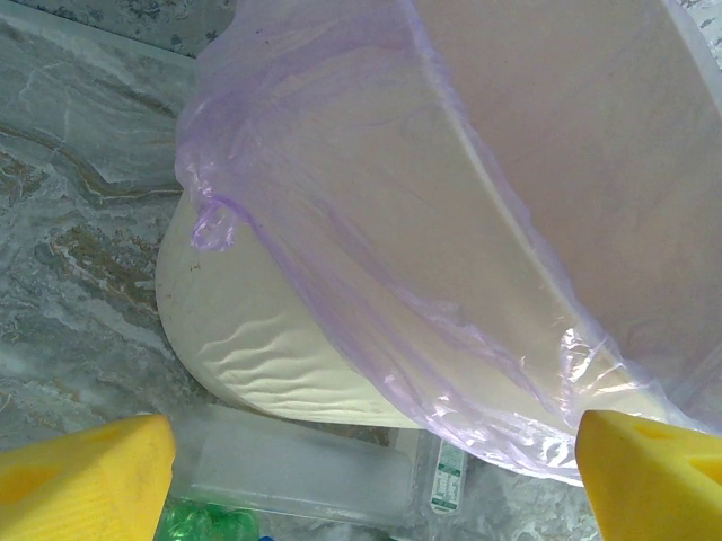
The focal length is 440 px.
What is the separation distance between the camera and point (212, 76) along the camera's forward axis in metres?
0.115

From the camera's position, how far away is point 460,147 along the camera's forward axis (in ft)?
0.264

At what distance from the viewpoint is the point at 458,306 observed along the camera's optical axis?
0.306ft

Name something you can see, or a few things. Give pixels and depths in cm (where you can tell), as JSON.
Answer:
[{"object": "clear flat plastic box", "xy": [295, 462]}, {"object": "bin wall", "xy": [474, 225], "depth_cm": 8.4}]

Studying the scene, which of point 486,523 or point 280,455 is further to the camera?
point 486,523

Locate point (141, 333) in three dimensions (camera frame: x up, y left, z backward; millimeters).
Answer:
(-44, 160, -314)

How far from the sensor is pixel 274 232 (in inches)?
4.64

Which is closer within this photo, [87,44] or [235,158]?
[235,158]

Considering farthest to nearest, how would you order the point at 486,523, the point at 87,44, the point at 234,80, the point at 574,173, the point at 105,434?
the point at 486,523 > the point at 87,44 > the point at 574,173 > the point at 234,80 > the point at 105,434

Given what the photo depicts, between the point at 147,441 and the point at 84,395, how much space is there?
25.0 cm

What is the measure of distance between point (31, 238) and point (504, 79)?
1.090 ft

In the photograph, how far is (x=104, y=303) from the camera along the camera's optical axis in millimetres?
306

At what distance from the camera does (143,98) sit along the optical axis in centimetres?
36.7

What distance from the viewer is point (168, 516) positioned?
10.66 inches

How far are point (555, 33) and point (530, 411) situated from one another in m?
0.249

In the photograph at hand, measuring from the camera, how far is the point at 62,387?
0.913 ft

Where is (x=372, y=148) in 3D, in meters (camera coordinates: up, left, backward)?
(0.025, -0.001, -0.089)

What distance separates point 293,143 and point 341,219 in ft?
0.066
